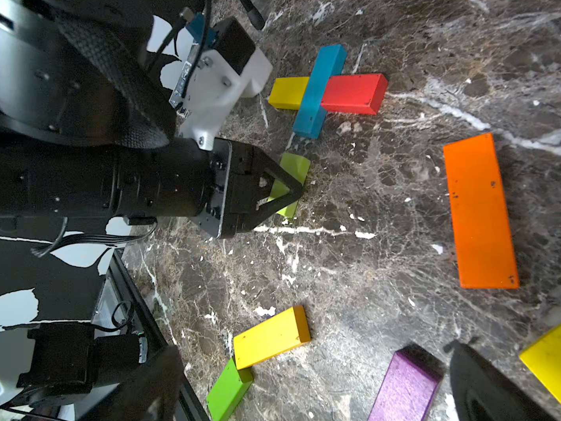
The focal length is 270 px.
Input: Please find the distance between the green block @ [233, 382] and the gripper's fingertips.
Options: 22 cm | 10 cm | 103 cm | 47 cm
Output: 22 cm
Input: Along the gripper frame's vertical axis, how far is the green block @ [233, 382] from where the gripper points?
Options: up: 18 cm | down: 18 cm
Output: down: 18 cm
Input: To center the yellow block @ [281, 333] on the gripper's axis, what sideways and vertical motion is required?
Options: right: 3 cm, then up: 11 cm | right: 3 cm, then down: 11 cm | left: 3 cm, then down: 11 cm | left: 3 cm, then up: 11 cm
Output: left: 3 cm, then down: 11 cm
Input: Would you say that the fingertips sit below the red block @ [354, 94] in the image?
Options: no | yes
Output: yes
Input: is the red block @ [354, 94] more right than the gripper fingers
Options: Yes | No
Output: Yes
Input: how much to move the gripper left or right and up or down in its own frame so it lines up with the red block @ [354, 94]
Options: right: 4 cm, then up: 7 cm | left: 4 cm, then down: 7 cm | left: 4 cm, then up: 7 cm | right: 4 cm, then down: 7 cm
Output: right: 4 cm, then up: 7 cm
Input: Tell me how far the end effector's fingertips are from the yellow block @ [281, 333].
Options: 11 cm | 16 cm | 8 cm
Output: 16 cm
